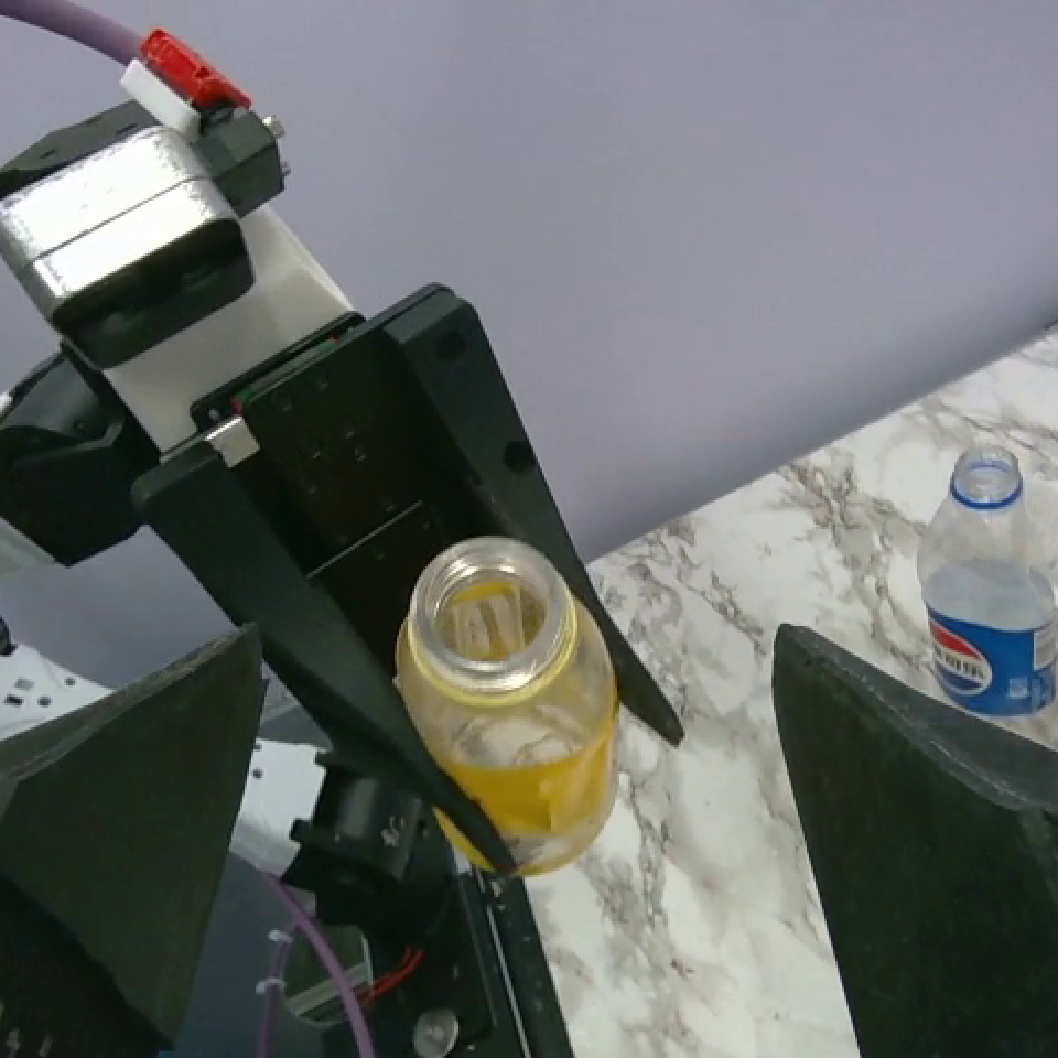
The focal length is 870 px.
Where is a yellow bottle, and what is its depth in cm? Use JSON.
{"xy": [501, 655], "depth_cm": 17.5}
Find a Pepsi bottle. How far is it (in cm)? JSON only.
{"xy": [986, 583], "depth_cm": 42.1}
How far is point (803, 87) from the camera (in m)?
0.650
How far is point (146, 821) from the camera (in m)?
0.106
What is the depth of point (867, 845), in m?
0.103
